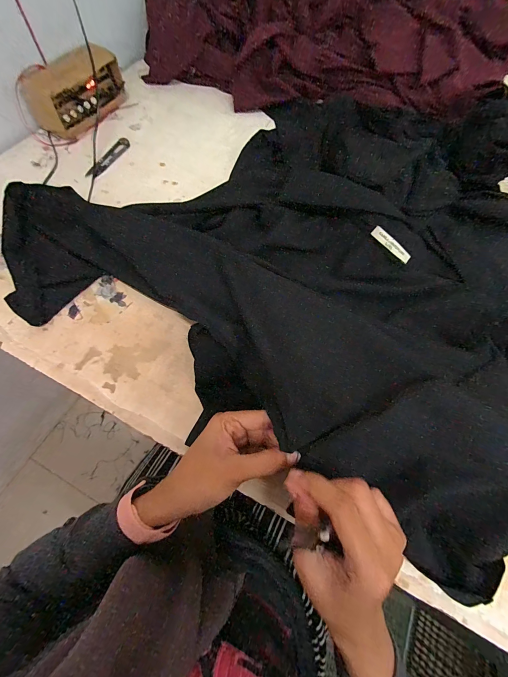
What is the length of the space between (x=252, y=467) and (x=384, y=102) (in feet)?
2.229

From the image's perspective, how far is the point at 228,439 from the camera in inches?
10.30

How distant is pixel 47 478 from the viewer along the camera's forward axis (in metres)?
1.001

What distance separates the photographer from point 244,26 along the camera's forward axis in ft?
1.984

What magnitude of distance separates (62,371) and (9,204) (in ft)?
0.892

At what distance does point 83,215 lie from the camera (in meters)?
0.442

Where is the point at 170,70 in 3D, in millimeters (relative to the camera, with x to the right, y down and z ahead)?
(-187, -598, 625)

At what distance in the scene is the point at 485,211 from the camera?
443 mm

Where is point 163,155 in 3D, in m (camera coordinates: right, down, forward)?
(-0.177, -0.359, 0.552)

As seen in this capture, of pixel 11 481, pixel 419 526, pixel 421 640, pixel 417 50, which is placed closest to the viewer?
pixel 419 526

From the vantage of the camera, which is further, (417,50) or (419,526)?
(417,50)

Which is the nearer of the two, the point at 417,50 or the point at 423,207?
the point at 423,207

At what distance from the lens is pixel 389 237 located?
416mm

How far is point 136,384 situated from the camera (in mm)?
374

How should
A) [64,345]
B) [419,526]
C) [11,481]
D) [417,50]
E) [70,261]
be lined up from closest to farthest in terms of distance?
[419,526]
[64,345]
[70,261]
[417,50]
[11,481]

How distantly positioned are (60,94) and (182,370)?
1.819ft

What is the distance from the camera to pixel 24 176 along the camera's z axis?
0.486m

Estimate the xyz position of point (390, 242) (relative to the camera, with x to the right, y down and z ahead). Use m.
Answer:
(0.203, -0.142, 0.417)

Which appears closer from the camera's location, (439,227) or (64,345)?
(64,345)

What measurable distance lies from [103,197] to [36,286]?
19.7 cm

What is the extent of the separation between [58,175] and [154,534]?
0.594m

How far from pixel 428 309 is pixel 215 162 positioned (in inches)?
18.62

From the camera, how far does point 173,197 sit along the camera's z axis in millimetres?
512
